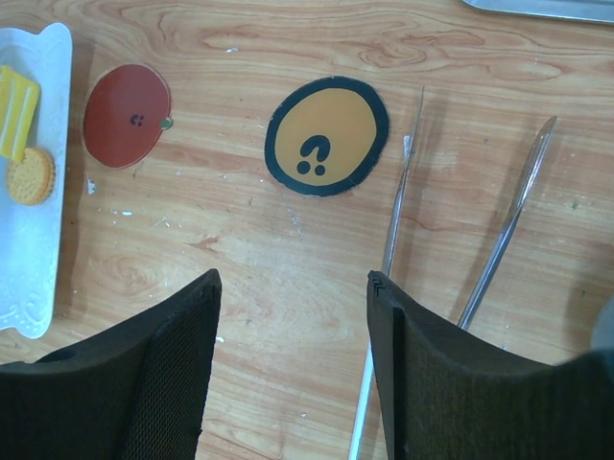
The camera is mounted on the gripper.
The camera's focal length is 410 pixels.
Question: What's the z-distance of the spot at pixel [73, 79] from the camera? Round it.
Answer: 35 cm

Question: How much distance separates the camera from the spot at pixel [281, 245]? Round it.
Answer: 30 cm

Question: In terms of distance from the camera, by what margin does the spot at pixel [556, 311] exceed the spot at pixel [164, 319]? Round it.
Answer: 15 cm

